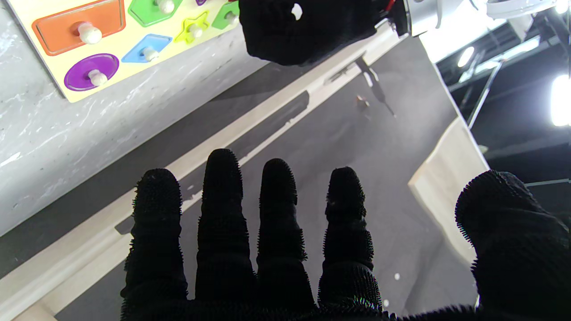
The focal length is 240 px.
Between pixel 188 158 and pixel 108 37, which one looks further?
pixel 188 158

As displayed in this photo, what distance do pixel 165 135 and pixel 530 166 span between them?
4686mm

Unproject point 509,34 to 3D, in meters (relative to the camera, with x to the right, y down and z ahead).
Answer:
(3.673, -2.075, 3.862)

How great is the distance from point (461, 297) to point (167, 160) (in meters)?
1.172

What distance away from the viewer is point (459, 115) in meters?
1.124

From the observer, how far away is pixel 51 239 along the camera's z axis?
1.367 ft

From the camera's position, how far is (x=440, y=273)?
2.983 feet

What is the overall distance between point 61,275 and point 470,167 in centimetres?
143.9

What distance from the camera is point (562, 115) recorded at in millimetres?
2991

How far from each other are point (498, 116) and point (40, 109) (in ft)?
17.108

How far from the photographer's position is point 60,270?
1.354 ft

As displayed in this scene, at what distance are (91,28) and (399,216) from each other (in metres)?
0.917

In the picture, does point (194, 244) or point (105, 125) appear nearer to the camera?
point (105, 125)

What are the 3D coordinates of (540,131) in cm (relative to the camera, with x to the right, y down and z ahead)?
(365.4, -44.6, 337.1)

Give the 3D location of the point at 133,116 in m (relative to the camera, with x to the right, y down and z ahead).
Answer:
(-0.225, -0.072, 0.369)

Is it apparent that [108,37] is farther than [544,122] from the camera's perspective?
No

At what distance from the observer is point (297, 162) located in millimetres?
684

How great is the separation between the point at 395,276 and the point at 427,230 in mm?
234

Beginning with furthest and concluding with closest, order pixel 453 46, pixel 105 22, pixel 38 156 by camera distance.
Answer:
pixel 453 46 > pixel 38 156 > pixel 105 22

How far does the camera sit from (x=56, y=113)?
238mm

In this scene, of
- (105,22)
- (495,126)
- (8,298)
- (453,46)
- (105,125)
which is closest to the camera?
(105,22)

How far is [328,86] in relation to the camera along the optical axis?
76.9cm

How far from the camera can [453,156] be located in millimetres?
1050
